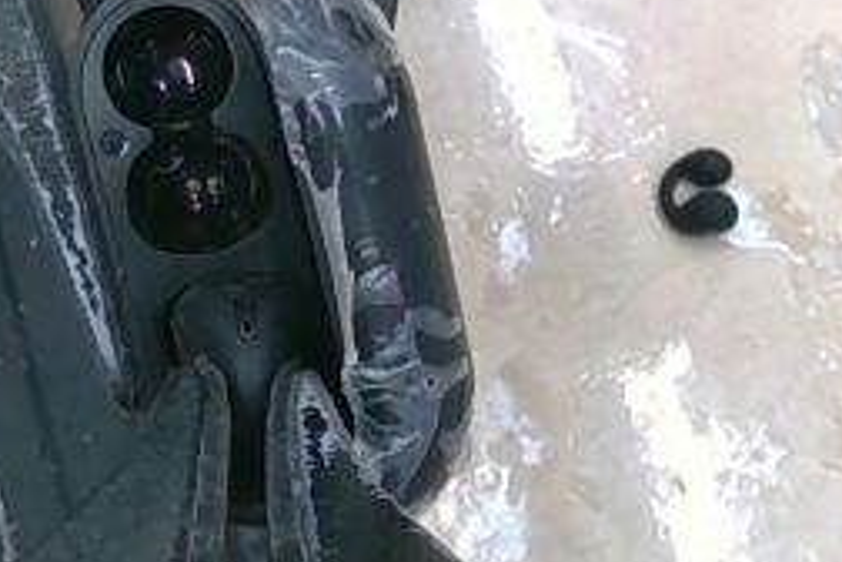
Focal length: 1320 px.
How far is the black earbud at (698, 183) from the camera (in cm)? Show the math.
Physical span: about 2.6 cm
Edge pixels: (698, 152), (698, 235)
Span in the image = 235 - 152 = 83 px
Depth = focal length * physical span / span in the image = 1320 * 2.6 / 83 = 41.3 cm
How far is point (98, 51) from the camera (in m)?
0.150
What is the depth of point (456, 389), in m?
0.141
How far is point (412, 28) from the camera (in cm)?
42.4
